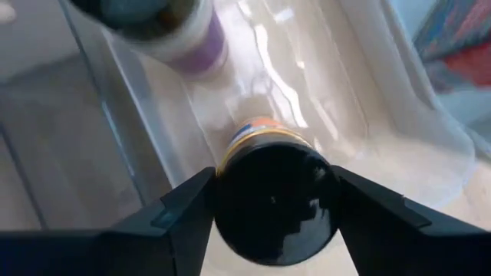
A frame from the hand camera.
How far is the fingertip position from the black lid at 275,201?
roughly 1.0 inches
